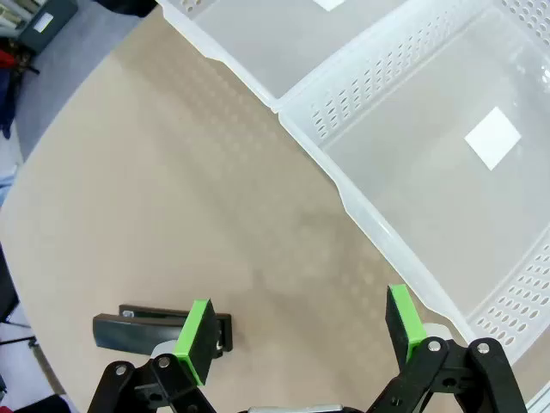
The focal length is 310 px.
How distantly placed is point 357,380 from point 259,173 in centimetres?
19.1

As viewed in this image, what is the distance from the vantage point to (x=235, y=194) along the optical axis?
26.2 centimetres

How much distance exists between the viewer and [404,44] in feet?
0.66

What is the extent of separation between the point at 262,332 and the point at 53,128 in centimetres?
36.8

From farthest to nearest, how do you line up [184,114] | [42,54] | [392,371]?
1. [42,54]
2. [184,114]
3. [392,371]

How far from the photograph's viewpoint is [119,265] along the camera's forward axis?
0.935 ft

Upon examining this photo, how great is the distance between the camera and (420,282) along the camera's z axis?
0.15 m

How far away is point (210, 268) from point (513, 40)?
1.219 feet

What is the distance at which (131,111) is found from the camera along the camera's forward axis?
301 mm

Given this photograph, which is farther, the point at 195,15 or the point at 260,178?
the point at 195,15

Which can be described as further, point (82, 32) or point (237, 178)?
point (82, 32)

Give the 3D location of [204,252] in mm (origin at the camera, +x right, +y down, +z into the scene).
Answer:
(-61, 35, 264)

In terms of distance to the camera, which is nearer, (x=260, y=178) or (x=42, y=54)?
(x=260, y=178)

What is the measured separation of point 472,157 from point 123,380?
27.0cm

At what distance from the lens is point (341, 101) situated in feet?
0.70

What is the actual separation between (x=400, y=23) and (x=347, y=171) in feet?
0.40

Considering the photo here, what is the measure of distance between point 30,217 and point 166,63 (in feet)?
0.90

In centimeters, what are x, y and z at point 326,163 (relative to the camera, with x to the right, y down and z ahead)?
(2.9, -2.7, 17.3)

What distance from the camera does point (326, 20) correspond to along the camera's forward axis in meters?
0.26

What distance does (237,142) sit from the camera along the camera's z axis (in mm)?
267

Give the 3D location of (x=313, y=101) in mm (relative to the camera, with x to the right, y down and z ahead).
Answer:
(24, -71, 192)

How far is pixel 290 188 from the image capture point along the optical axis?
0.25 m

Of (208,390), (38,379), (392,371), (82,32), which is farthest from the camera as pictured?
(82,32)
